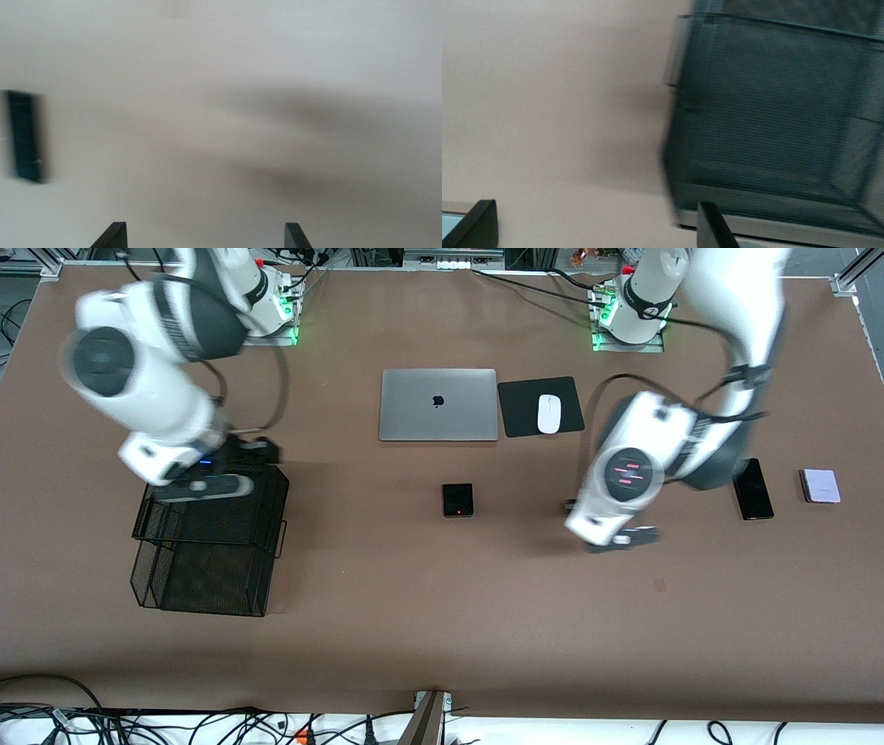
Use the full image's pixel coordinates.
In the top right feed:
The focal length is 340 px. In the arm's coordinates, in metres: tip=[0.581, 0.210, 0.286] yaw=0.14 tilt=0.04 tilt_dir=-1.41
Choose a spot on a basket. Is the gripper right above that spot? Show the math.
Basket: at (789, 103)
Spot straight below the gripper: (612, 97)
Offset right in the picture ≈ 0.226 m
Offset up in the picture ≈ -0.007 m
Picture right, in the arm's axes = (cos(yaw), sin(yaw)) = (cos(0.14), sin(0.14)) = (0.990, 0.140)
Picture up, in the arm's axes = (-sin(yaw), cos(yaw)) = (-0.140, 0.990)
Move = offset right × picture right + offset up × picture up = 0.226 × (0.990, 0.140) + (-0.007) × (-0.140, 0.990) = (0.225, 0.025) m
Target = tip + move = (0.581, 0.210) + (0.225, 0.025) = (0.806, 0.235) m
Distance to move = √(0.225² + 0.025²) = 0.226 m
Lined up (within 0.02 m)? 0.226 ≥ 0.02, so no
